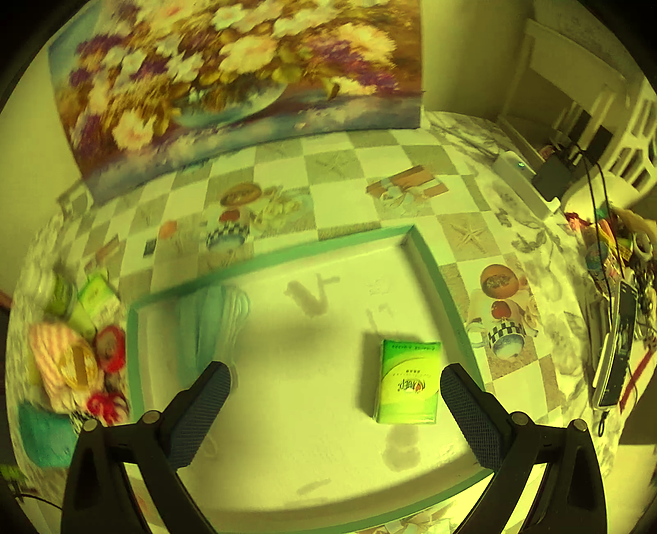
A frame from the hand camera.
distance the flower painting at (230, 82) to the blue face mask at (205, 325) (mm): 308
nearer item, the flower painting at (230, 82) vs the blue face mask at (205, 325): blue face mask
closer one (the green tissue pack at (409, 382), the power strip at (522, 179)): green tissue pack
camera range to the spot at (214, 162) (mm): 305
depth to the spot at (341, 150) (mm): 298
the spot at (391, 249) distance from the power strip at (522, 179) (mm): 241
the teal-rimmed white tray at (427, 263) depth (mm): 211
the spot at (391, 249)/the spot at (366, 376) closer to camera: spot at (366, 376)
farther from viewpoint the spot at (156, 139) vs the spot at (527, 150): spot at (527, 150)
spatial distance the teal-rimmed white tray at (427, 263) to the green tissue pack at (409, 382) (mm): 104
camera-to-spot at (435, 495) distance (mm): 142
